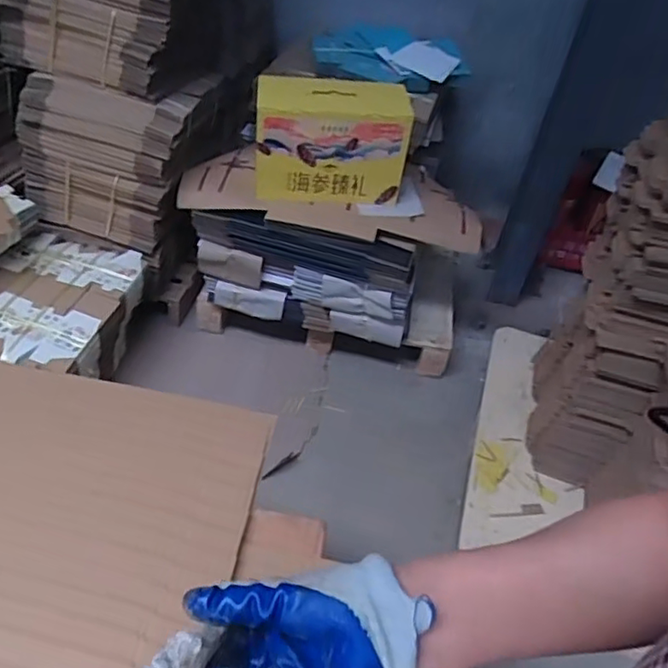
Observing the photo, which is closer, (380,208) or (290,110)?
(290,110)

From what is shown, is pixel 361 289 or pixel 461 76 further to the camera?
pixel 461 76

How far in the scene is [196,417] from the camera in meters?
0.80

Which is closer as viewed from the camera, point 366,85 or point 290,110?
point 290,110

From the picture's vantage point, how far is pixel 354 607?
0.37 metres

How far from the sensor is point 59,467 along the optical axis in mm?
722

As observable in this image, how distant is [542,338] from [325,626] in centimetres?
175.8

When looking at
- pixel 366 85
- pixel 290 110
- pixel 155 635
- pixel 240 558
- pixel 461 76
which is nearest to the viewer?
pixel 155 635

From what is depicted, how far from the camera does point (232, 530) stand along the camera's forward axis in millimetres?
681

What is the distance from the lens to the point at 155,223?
5.568 feet

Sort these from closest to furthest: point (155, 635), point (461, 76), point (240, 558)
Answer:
point (155, 635) → point (240, 558) → point (461, 76)

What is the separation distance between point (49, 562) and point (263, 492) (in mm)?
993

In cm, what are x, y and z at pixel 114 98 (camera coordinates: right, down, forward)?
(-57.8, -61.8, 150.3)

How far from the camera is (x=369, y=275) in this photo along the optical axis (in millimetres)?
1662

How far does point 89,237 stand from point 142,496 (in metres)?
1.29

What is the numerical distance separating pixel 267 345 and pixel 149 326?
0.41 meters

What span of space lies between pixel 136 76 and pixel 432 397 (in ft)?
4.24

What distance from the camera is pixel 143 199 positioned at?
1643mm

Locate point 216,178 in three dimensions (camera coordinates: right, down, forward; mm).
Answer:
(-340, -449, 1684)

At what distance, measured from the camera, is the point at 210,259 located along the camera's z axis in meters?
1.76

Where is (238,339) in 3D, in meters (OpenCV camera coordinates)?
(-0.330, 0.015, 2.047)

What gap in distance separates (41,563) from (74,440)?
0.18 meters

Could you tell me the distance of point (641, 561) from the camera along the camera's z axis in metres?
0.40
